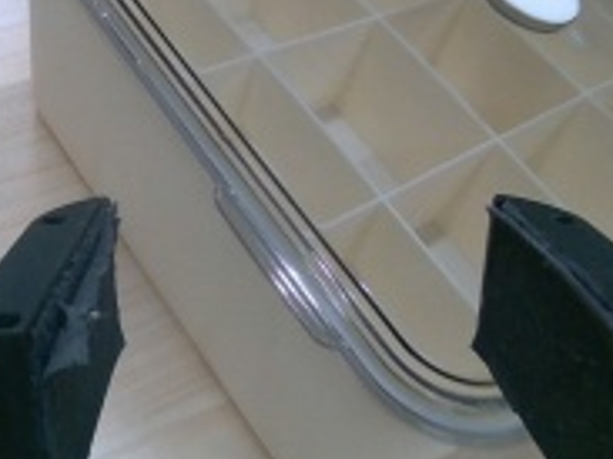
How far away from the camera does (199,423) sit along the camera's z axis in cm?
21.2

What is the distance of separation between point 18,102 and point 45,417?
0.693 ft

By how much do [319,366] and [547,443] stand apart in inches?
3.17

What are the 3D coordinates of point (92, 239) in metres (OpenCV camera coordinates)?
(-0.027, 0.001, 0.090)

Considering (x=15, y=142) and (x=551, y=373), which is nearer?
(x=551, y=373)

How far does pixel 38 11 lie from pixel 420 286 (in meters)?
0.141

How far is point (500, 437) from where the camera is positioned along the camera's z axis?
0.152 m

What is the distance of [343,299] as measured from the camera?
5.98 inches

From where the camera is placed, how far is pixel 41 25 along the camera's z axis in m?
0.214

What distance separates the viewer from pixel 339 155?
22.5 centimetres

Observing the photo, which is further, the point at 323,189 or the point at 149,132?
the point at 323,189

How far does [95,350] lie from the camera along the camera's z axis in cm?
8.6

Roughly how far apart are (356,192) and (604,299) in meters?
0.149

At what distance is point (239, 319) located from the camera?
7.37 inches

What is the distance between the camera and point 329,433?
0.589ft

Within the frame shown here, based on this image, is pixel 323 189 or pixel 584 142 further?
pixel 584 142

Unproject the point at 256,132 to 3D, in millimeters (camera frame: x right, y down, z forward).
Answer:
(-18, -33, 247)

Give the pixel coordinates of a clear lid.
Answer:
(460, 55)
